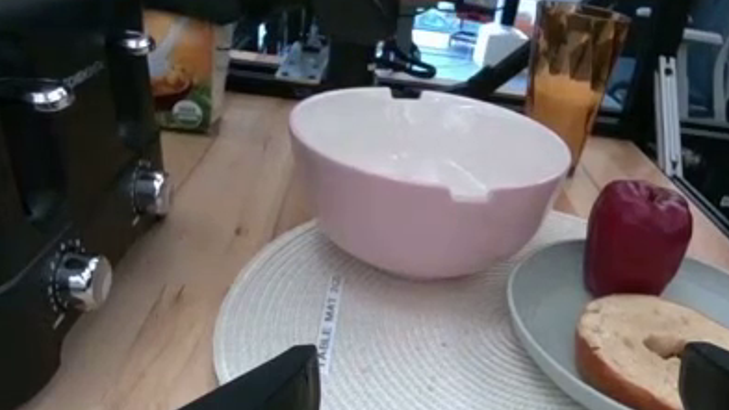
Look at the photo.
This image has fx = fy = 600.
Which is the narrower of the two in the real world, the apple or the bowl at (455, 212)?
apple
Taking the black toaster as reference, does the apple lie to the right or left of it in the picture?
right
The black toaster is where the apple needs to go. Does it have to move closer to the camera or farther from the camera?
closer
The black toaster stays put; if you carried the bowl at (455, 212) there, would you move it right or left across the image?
left
